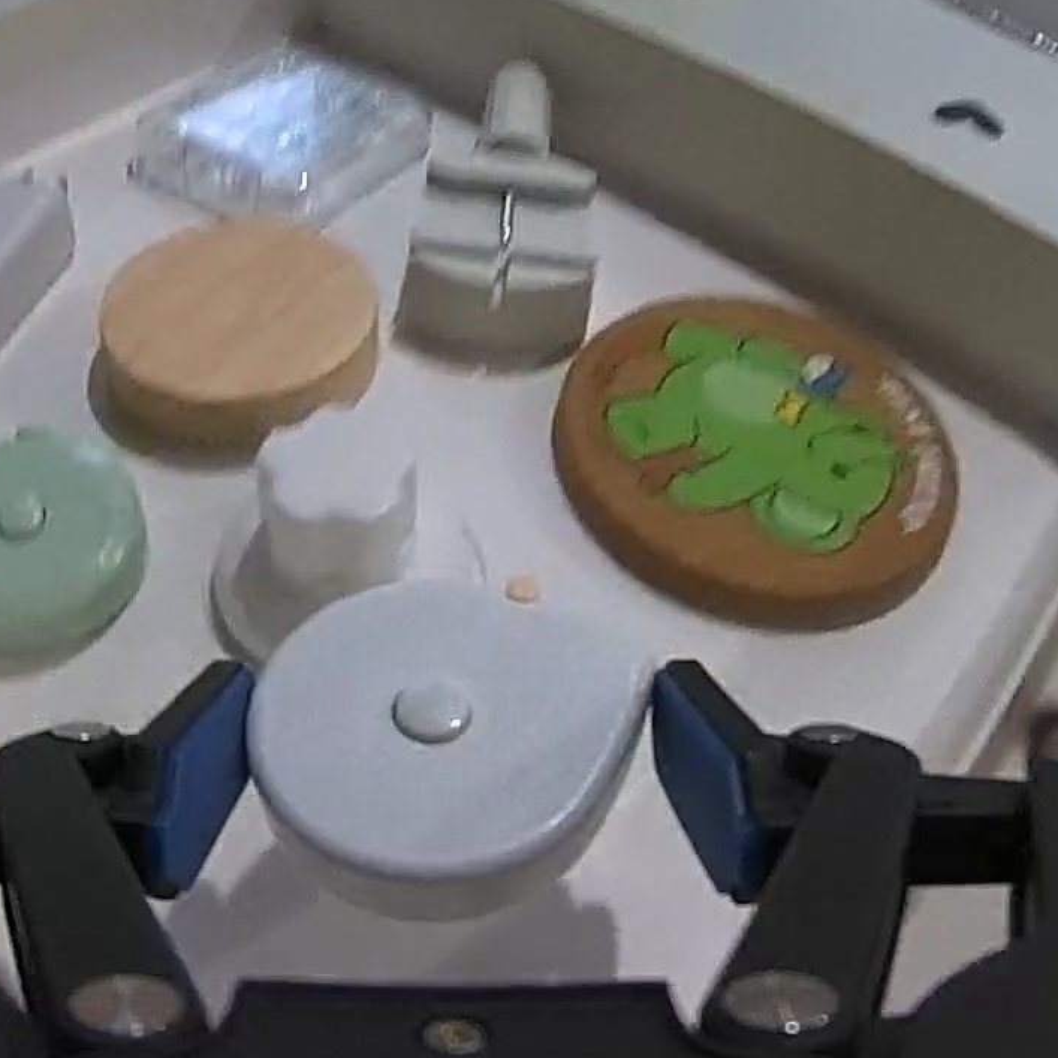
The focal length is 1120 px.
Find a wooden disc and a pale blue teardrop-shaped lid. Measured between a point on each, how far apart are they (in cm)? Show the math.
Wooden disc: at (238, 307), depth ≈ 26.1 cm
Pale blue teardrop-shaped lid: at (440, 756), depth ≈ 12.1 cm
Gap across the image ≈ 8.1 cm
Depth gap = 26.1 - 12.1 = 14.0 cm
Total distance = √(gap across the image² + depth gap²) = √(8.1² + 14.0²) = 16.2 cm
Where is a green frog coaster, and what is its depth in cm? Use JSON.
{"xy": [754, 457], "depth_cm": 24.9}
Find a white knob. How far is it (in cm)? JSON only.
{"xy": [328, 517], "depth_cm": 19.5}
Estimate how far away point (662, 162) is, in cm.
32.7
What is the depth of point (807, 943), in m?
0.06
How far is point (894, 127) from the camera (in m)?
0.39
